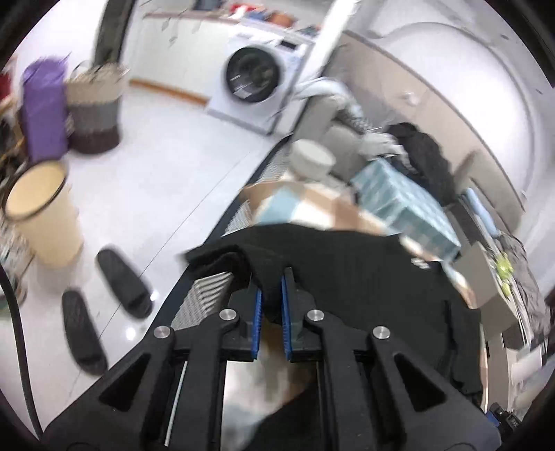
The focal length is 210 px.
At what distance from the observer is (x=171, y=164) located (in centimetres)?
122.5

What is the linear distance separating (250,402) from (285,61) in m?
1.93

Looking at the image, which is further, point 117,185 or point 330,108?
point 330,108

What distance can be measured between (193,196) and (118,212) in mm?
419

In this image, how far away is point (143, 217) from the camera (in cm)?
87.8

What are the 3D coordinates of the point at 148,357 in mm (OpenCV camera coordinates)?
(-42, 48, 53)

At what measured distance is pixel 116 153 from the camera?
109.4 cm

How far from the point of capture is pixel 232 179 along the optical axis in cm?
133.9

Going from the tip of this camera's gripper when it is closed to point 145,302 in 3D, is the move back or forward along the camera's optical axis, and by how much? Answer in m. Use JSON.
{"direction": "forward", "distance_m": 0.494}

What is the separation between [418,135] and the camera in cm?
142.2

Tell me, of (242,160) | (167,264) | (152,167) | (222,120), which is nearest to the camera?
(167,264)

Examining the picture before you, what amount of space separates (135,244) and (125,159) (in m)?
0.68

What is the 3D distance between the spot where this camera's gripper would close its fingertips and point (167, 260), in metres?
0.79

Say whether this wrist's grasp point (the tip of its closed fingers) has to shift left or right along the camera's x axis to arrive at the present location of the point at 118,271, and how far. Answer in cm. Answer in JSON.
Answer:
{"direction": "left", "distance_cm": 55.2}

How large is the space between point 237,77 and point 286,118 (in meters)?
0.62

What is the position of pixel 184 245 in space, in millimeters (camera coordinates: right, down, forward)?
(-376, 112, 872)

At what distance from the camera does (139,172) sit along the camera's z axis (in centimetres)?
106.4

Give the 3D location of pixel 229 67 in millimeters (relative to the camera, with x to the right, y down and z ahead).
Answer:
(-373, -1369, 1543)

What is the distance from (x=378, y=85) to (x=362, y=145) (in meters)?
1.05

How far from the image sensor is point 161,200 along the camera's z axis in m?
0.99

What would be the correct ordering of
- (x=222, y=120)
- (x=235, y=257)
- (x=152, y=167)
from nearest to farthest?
1. (x=235, y=257)
2. (x=152, y=167)
3. (x=222, y=120)

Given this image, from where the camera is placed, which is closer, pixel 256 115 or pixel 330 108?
pixel 330 108

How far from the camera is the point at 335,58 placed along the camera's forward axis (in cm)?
133.1

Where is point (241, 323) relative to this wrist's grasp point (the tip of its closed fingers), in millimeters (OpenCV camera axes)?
(-12, 7, -53)

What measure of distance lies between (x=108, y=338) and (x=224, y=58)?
2.17m

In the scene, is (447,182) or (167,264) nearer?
(167,264)

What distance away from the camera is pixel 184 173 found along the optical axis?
3.959ft
